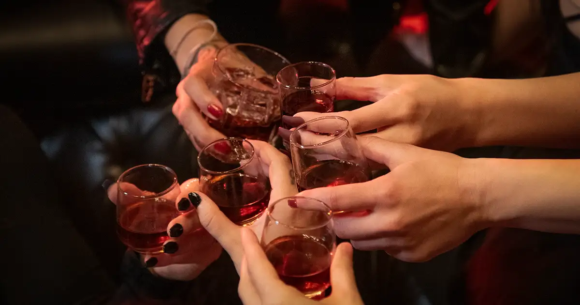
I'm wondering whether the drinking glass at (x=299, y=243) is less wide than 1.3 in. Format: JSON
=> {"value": false}
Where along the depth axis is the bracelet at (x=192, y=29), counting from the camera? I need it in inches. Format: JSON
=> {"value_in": 35}
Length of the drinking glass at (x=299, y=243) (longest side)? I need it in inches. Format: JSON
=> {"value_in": 3}
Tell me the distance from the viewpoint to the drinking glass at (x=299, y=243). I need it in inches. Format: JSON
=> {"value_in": 21}
